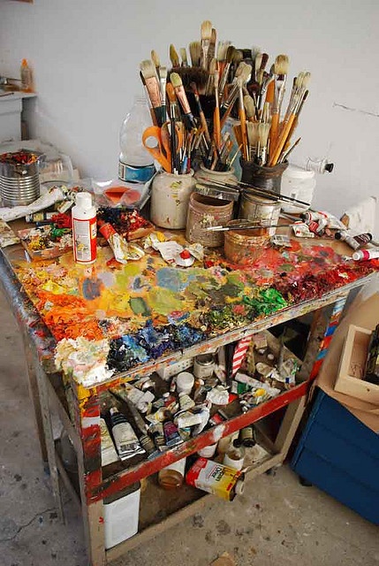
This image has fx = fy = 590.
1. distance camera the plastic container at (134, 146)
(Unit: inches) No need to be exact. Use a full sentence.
The plastic container at (134, 146) is at a depth of 75 inches.
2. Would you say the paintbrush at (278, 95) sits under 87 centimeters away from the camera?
no
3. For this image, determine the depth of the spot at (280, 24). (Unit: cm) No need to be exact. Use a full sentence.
From the lens, the spot at (280, 24) is about 199 centimeters away.
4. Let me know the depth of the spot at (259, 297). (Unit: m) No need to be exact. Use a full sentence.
In camera coordinates, the spot at (259, 297) has a depth of 1.41 meters.
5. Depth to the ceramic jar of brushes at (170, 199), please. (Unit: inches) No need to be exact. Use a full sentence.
Relative to the camera, the ceramic jar of brushes at (170, 199) sits at a depth of 63 inches.
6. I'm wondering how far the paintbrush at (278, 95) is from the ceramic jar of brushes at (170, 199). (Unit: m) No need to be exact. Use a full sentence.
The real-world distance between the ceramic jar of brushes at (170, 199) and the paintbrush at (278, 95) is approximately 0.41 meters.
